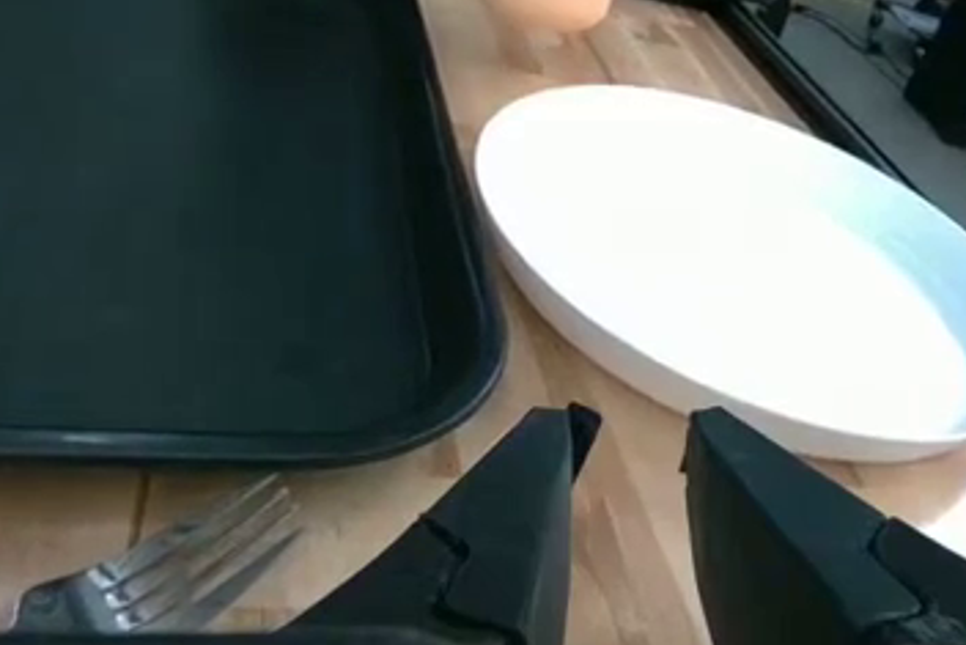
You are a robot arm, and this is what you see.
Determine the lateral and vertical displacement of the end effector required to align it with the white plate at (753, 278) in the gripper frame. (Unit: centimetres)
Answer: Right by 7.7 centimeters, down by 7.9 centimeters
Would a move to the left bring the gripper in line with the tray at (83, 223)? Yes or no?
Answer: Yes
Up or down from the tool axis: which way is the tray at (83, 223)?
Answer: Down
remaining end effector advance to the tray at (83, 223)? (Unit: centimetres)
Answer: 21.6 centimeters
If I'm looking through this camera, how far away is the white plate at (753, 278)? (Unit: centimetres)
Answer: 42.2 centimeters
